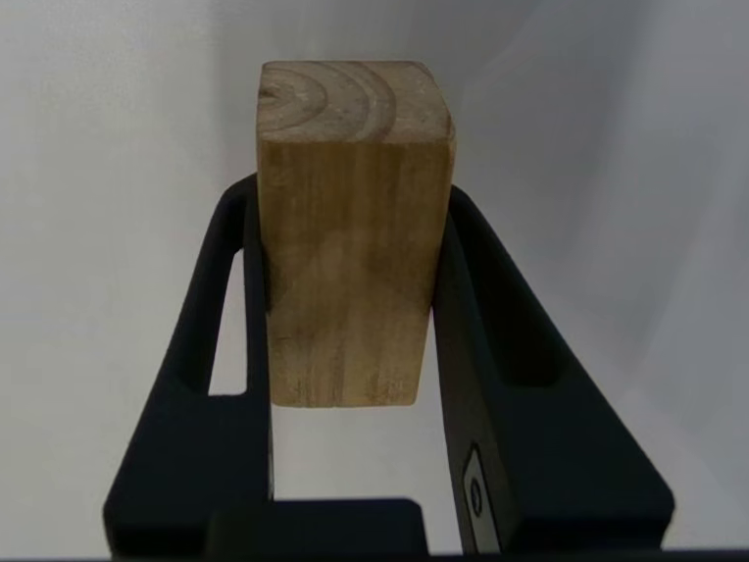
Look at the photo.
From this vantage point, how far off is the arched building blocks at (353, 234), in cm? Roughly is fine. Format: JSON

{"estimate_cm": 10}

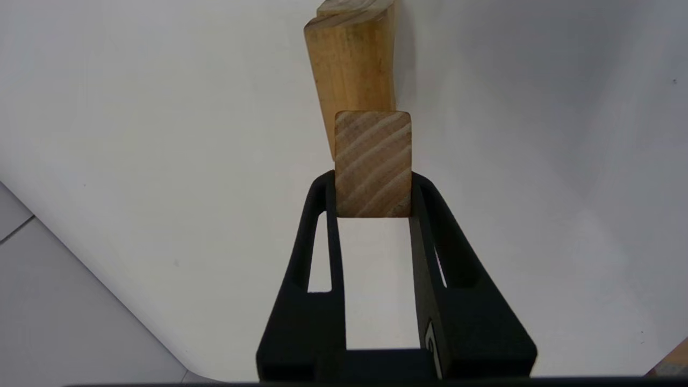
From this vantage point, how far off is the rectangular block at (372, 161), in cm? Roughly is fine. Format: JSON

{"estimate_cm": 11}

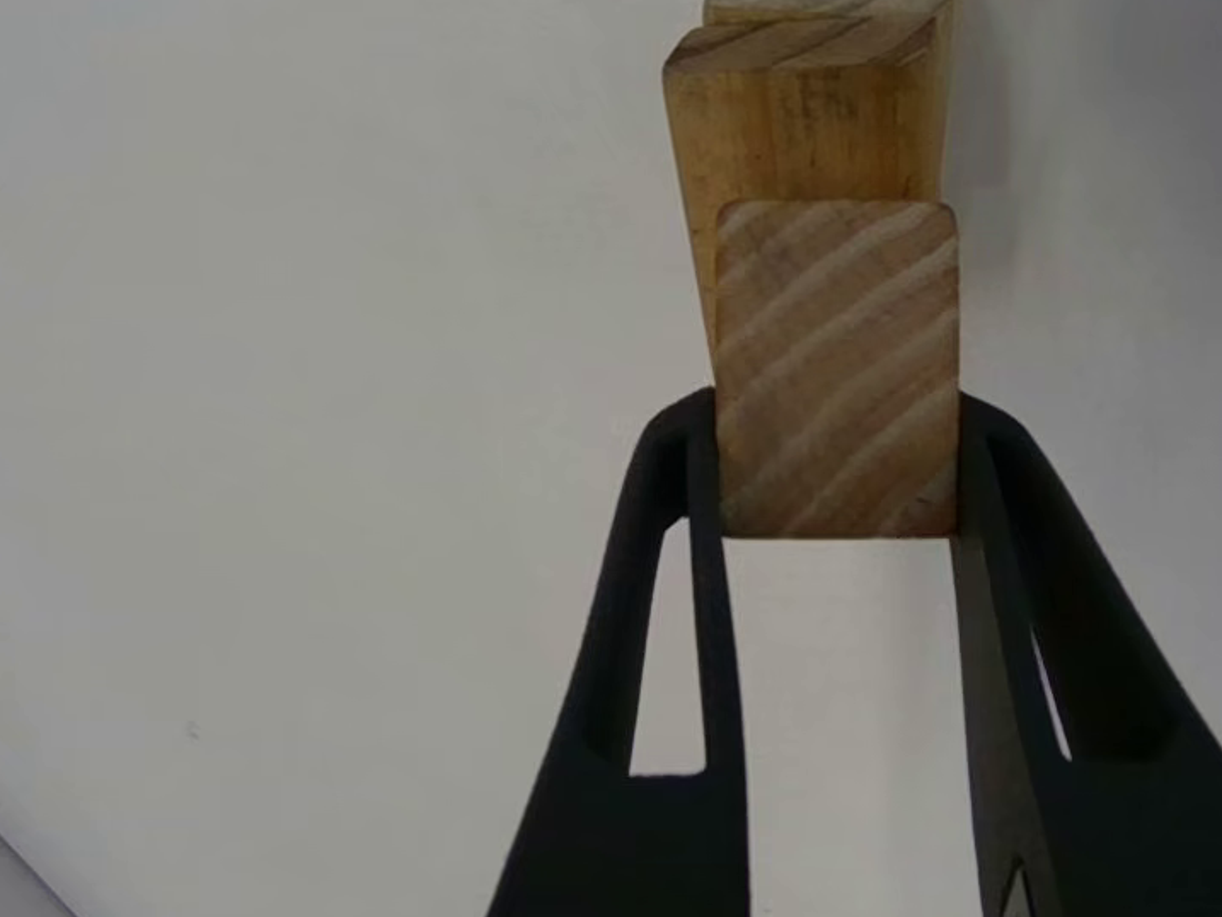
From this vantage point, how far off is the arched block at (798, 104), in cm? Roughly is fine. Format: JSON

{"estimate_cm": 12}

